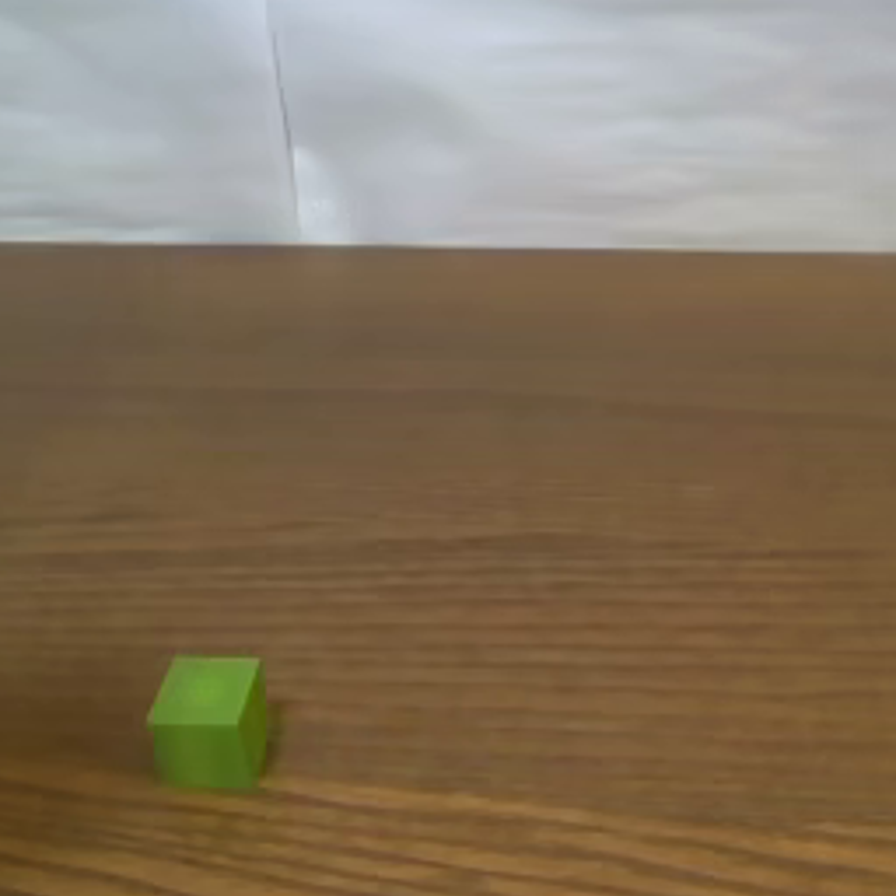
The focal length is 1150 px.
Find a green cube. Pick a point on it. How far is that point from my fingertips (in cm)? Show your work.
Where the fingertips would meet: pixel (489, 802), depth: about 9.9 cm
Green cube: pixel (204, 719), depth: about 32.1 cm
Forward = object depth - fingertip depth = 32.1 - 9.9 = 22.2 cm
Right of the fingertips: about -7.9 cm
Down from the fingertips: about 4.5 cm
Distance = sqrt(forward^2 + right^2 + down^2) = sqrt(22.2^2 + (-7.9)^2 + 4.5^2) = 24.0 cm
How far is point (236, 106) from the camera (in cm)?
63.4
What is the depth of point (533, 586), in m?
0.40
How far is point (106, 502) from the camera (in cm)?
45.9
